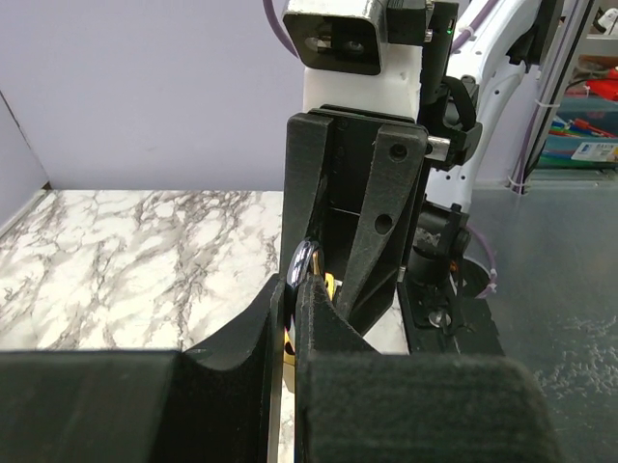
**Question:** Depth of the point at column 371, row 89 from the viewer (cm)? Round it.
**Answer:** About 18 centimeters.

**Question:** Between the point at column 32, row 128 and the point at column 228, row 407, what's the distance (cm)? Round it.
**Answer:** My estimate is 97 centimeters.

**Question:** Distance, the point at column 246, row 233 to the point at column 595, row 99 (cm)? Round it.
**Answer:** It comes to 108 centimeters.

**Question:** Tell me how far into the scene the point at column 32, row 128 sits, measured from the camera. Use cm. Round it.
**Answer:** The point at column 32, row 128 sits about 78 centimeters away.

